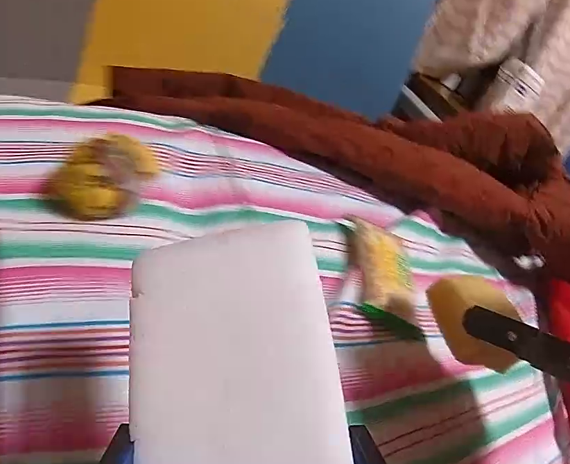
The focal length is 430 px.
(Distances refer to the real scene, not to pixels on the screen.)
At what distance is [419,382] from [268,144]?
273mm

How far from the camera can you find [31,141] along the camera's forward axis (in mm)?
295

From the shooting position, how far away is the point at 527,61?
1109 millimetres

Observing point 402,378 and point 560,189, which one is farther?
point 560,189

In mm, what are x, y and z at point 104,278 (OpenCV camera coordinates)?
(-104, 24, 229)

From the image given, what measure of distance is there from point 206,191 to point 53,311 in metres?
0.17

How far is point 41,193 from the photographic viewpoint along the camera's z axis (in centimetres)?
25.7

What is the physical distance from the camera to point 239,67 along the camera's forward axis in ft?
2.86

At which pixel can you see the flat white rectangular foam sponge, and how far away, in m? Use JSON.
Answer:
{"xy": [234, 390], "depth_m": 0.100}

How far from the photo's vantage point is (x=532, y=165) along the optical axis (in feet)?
1.78

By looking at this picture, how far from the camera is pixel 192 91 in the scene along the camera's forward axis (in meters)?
0.51

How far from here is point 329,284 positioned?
0.32 m

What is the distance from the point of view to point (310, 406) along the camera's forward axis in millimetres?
95

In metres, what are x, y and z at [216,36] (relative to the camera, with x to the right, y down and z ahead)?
(-0.131, -0.413, 0.818)

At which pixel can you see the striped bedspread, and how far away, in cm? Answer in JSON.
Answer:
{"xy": [30, 168], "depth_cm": 27.2}

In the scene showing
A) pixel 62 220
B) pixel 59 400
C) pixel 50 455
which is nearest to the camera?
pixel 50 455

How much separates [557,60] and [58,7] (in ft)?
4.64

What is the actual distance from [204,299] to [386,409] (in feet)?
0.60

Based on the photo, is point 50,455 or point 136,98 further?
point 136,98
